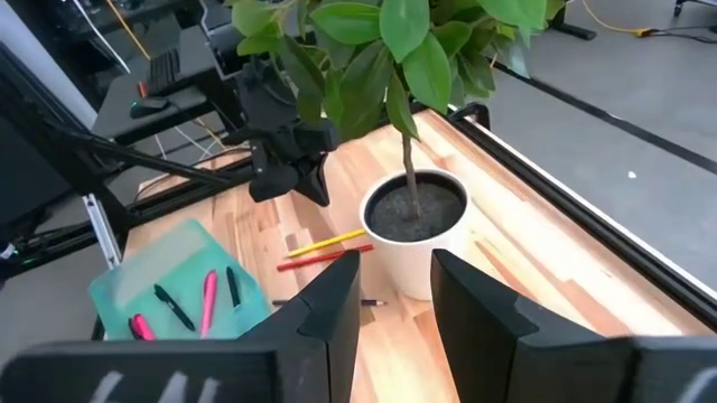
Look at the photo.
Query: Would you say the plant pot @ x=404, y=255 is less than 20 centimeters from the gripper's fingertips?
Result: Nope
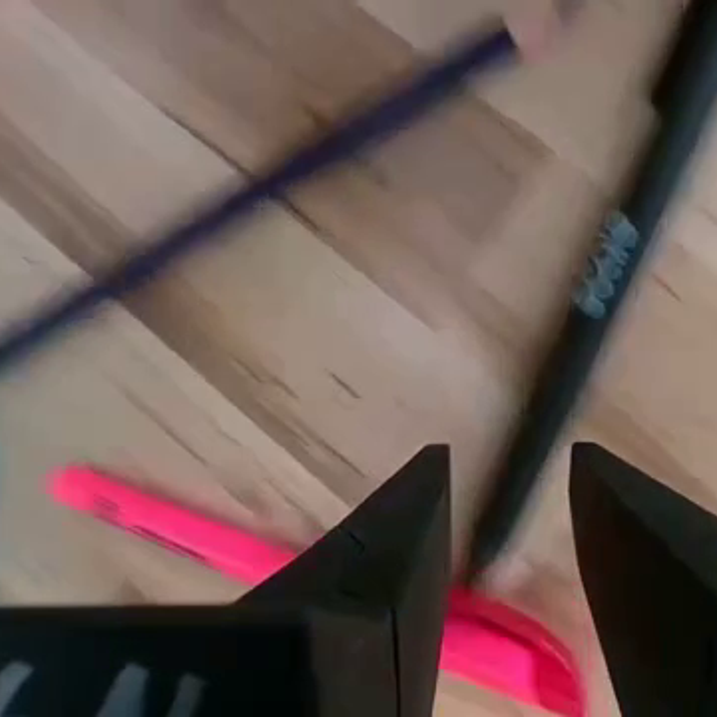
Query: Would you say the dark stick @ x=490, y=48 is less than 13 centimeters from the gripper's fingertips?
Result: Yep
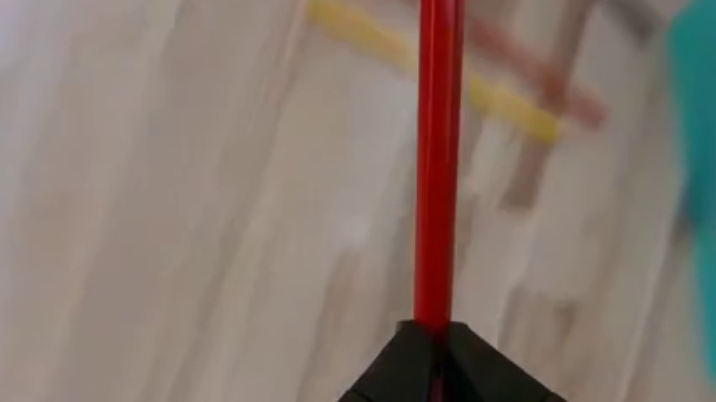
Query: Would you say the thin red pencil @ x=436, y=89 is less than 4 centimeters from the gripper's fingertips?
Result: Nope
